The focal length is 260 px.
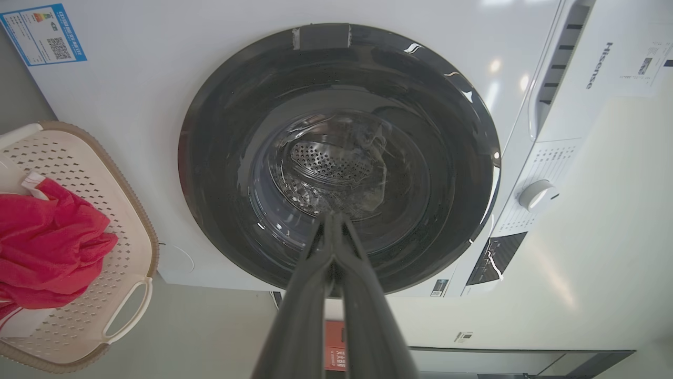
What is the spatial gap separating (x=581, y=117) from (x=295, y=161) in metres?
0.423

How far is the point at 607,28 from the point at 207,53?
0.475m

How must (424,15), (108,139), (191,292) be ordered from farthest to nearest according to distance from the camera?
(191,292) → (108,139) → (424,15)

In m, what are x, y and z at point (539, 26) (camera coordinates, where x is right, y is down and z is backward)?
(0.232, -0.175, -0.275)

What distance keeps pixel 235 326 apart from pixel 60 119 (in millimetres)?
973

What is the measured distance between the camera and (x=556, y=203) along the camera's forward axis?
1.485 feet

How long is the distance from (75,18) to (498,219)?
2.256 ft

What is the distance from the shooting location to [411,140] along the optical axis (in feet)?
1.189

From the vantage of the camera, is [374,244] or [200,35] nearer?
[200,35]

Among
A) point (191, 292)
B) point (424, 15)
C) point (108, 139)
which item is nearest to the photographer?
point (424, 15)

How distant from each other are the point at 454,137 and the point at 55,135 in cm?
51.0

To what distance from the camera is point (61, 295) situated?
34.2 cm

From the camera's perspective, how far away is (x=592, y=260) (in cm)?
56.3

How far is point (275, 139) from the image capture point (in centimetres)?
38.6

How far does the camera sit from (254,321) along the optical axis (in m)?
1.206

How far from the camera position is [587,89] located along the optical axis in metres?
0.314

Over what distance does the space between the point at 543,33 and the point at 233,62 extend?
14.09 inches

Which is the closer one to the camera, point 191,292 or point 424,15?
point 424,15

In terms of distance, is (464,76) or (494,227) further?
(494,227)

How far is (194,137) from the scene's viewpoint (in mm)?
347

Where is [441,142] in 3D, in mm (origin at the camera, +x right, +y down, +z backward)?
(147, -54, -346)

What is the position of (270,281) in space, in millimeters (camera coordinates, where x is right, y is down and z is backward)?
(-127, 200, -509)

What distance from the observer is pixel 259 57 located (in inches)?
11.22
